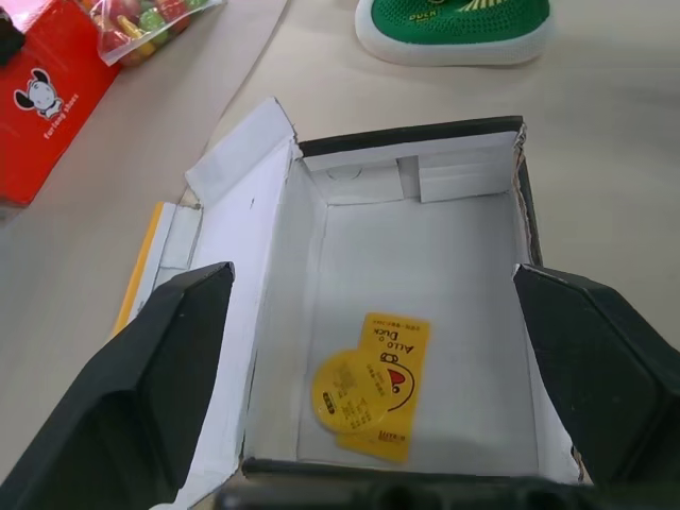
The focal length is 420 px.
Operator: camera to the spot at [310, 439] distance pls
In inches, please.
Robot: 8.6 inches
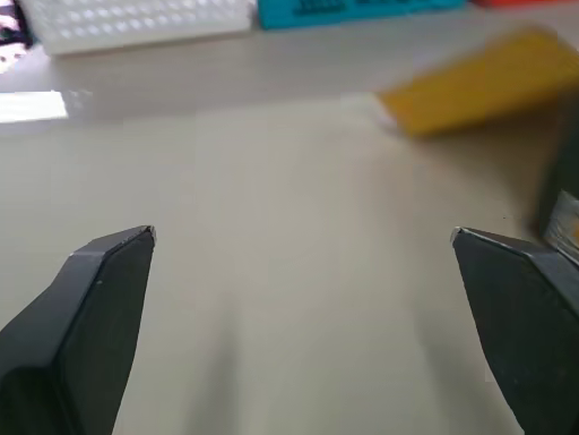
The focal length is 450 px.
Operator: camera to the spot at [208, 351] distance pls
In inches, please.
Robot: 5.6 inches
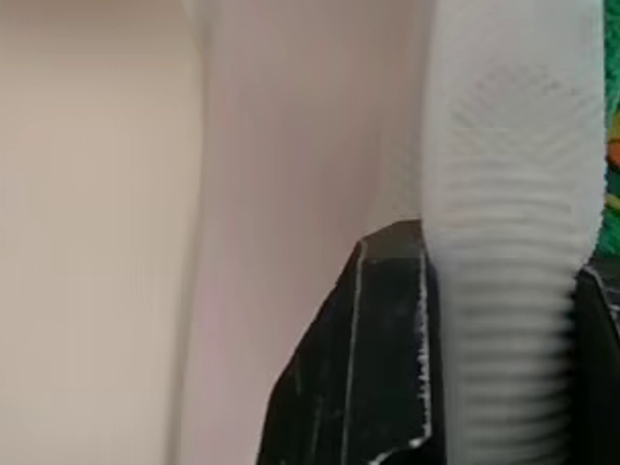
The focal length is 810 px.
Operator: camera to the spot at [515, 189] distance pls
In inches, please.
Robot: 3.1 inches
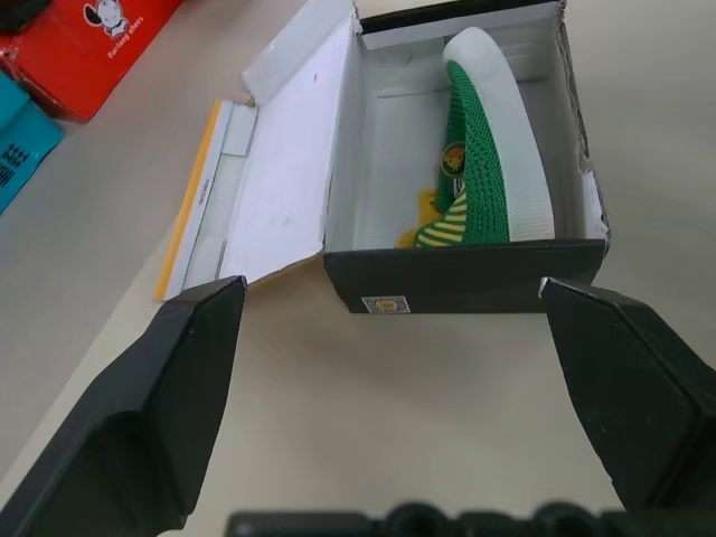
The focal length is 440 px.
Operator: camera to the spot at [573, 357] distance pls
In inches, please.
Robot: 3.5 inches
